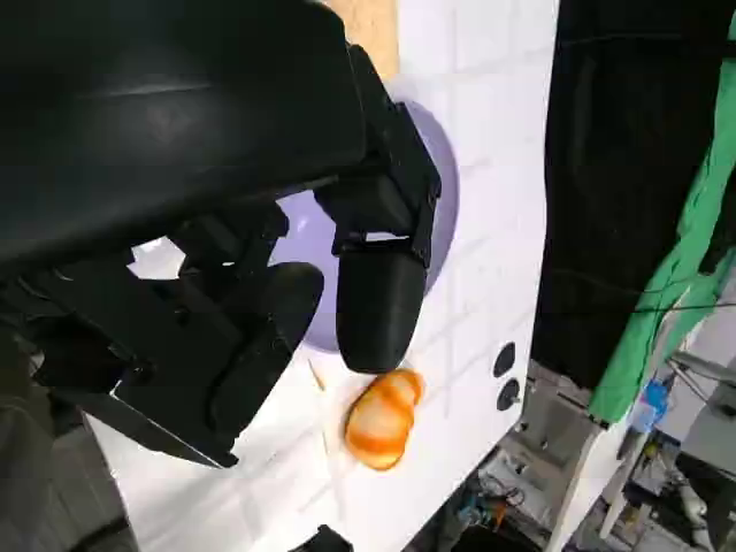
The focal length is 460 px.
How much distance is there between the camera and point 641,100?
2.305 feet

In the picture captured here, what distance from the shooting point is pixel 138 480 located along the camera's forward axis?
0.290 metres

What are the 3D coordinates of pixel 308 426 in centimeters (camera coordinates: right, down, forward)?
(-5.7, 13.0, 39.4)

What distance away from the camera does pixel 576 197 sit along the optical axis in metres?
0.800

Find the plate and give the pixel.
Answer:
[446,197]

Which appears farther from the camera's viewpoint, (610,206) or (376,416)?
(610,206)

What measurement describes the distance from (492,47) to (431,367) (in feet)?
1.082

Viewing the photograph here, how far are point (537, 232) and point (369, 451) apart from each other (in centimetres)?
36.0

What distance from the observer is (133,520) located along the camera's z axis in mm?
298

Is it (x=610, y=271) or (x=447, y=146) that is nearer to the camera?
(x=447, y=146)

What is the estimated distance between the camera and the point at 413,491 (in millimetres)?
581

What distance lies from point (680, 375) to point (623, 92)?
826 millimetres

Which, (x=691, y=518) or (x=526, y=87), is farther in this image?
(x=691, y=518)

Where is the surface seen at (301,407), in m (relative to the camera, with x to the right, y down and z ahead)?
(-0.061, 0.109, 0.380)

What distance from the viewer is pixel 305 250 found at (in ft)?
1.059

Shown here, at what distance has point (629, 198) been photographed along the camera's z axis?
749mm

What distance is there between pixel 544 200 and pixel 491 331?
182mm

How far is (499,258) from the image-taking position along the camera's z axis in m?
0.542
